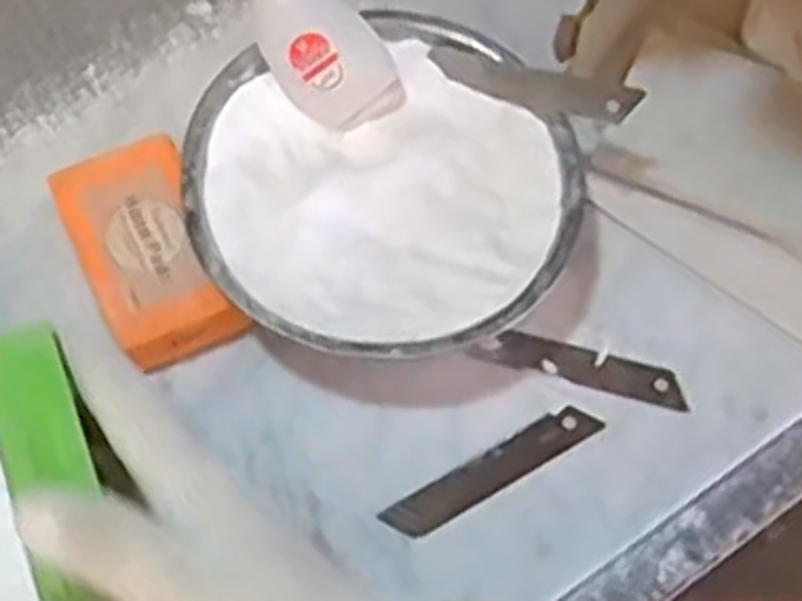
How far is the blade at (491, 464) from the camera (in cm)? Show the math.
Opposite edges: (393, 528), (590, 414)
Real size ≈ 9.5 cm
Size in pixels = √((590 - 393)² + (528 - 414)²) = 228 px
Focal length ≈ 1180 px
Depth = focal length × real size / size in pixels = 1180 × 9.5 / 228 = 49.2 cm
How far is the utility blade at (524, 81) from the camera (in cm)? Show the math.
Opposite edges: (428, 55), (640, 101)
Real size ≈ 9.2 cm
Size in pixels = √((640 - 428)² + (101 - 55)²) = 217 px
Depth = focal length × real size / size in pixels = 1180 × 9.2 / 217 = 50.0 cm
